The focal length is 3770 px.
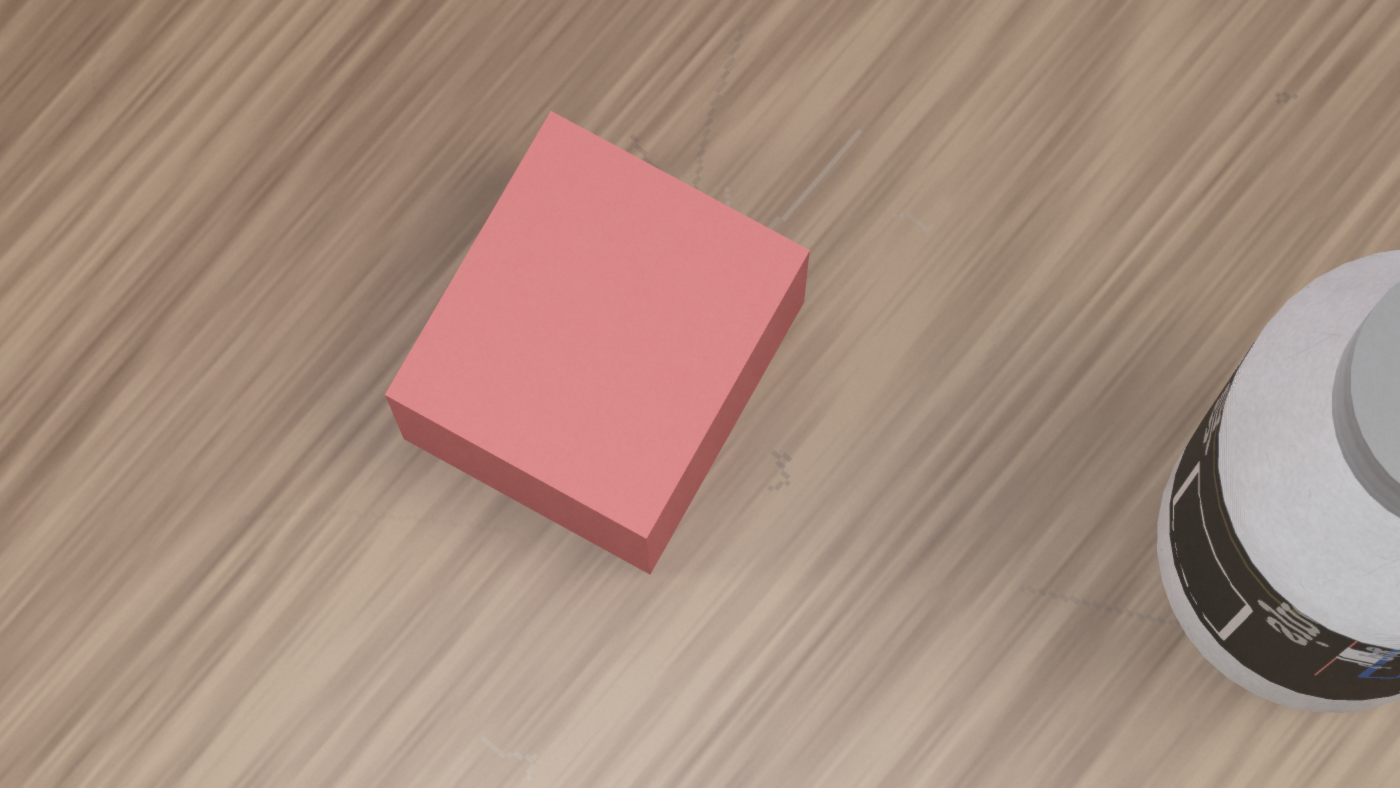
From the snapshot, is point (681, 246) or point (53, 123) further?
point (53, 123)

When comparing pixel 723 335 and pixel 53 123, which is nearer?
pixel 723 335

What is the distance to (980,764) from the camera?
0.521m

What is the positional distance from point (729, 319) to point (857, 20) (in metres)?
0.063

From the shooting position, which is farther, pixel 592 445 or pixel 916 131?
pixel 916 131

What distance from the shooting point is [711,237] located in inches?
19.84

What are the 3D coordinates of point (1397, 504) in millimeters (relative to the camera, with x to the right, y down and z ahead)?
(79, 12, 425)

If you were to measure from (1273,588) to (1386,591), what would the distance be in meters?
0.021

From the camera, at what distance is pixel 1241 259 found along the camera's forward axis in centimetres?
53.5

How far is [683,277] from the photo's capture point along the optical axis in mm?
503

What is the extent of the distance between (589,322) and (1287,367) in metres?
0.101

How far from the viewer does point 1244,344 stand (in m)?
0.533

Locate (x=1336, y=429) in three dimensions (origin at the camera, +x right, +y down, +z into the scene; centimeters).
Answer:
(7.3, 0.4, 43.1)

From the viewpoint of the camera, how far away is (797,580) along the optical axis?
52.6cm

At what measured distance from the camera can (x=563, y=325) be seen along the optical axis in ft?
1.645

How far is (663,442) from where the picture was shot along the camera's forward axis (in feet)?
1.635

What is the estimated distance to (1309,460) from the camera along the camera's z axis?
43.9cm

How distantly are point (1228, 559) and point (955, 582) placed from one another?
0.203 feet

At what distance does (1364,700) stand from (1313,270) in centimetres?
6.4

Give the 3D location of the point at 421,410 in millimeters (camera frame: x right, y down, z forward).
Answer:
(-37, 2, 499)

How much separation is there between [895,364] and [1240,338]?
0.161ft
